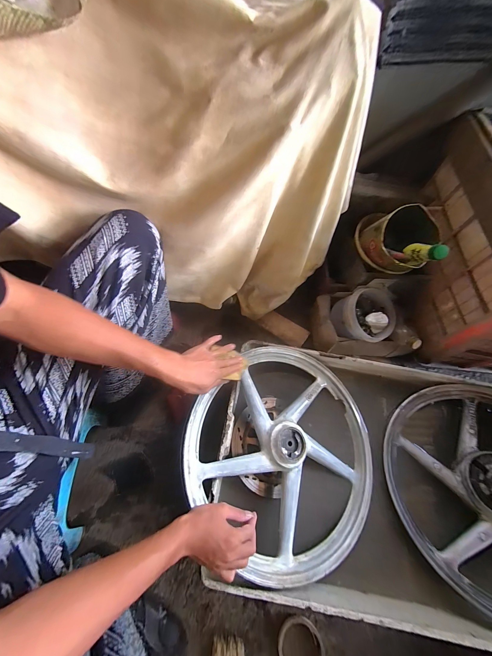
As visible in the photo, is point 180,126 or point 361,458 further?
point 361,458

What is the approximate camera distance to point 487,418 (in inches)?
23.50

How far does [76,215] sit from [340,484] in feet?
2.62

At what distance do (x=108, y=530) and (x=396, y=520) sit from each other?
2.192 feet

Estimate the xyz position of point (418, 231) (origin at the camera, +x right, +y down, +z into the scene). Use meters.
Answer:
(0.458, -0.258, 0.616)

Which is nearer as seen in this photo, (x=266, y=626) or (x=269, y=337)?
(x=266, y=626)

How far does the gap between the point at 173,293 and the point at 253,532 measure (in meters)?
0.54

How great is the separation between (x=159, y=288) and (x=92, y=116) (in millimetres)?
301

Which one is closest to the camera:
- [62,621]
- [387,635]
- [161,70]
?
[62,621]

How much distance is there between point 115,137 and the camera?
0.39 metres

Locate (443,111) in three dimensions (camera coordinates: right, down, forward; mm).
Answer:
(545, -597, 630)

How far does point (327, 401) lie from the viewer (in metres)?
0.64

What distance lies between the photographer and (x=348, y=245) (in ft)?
2.28

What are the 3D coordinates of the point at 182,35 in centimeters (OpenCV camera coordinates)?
(-9.1, -42.3, 33.5)

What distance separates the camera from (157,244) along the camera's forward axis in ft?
1.54

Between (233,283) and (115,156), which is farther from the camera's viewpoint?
(233,283)

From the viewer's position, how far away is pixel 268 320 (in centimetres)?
81.5

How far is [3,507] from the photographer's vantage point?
0.35m

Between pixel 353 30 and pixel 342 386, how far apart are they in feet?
2.21

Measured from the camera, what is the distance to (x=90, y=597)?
0.857ft

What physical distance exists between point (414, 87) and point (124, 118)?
29.23 inches

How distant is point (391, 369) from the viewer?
2.123ft

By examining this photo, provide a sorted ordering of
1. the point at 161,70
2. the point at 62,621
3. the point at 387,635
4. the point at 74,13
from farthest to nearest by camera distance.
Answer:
the point at 387,635, the point at 161,70, the point at 74,13, the point at 62,621
